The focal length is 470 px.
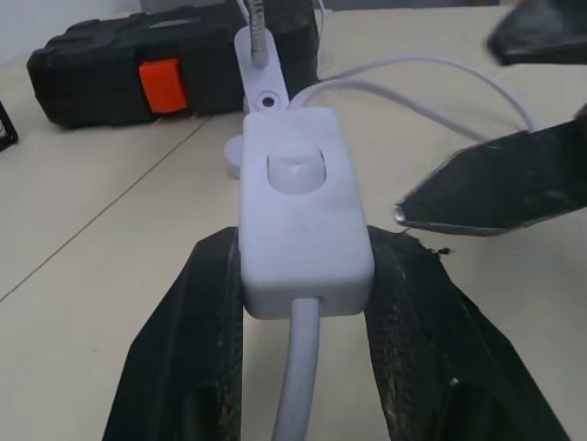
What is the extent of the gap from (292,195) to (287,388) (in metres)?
0.035

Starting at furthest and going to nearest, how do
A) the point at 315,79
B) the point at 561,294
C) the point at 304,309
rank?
1. the point at 315,79
2. the point at 561,294
3. the point at 304,309

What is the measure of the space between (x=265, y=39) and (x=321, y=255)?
0.909 ft

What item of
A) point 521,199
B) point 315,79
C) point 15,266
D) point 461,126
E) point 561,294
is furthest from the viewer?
point 315,79

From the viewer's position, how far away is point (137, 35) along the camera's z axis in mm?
367

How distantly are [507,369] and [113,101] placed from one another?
1.227 feet

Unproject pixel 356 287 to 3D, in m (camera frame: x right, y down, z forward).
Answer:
(0.011, 0.011, 0.081)

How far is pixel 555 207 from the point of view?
137 mm

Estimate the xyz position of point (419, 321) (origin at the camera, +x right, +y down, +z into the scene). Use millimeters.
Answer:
(17, 14, 66)

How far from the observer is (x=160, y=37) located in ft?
1.161

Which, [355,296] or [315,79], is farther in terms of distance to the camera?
[315,79]

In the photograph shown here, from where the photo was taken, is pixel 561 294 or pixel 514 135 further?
pixel 561 294

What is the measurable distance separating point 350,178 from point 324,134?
0.015 metres

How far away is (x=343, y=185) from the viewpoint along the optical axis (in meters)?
0.092

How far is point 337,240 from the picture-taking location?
0.084 metres

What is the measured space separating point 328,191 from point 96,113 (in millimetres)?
349

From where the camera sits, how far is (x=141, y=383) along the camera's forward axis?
61 mm

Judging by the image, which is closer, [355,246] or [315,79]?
[355,246]

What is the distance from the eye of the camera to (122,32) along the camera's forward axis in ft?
1.260

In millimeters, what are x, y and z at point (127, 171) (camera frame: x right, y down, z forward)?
(-121, -36, 328)

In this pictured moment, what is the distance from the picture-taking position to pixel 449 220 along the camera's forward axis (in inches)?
5.34

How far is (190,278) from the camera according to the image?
0.244 ft

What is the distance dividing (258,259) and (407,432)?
1.40 inches
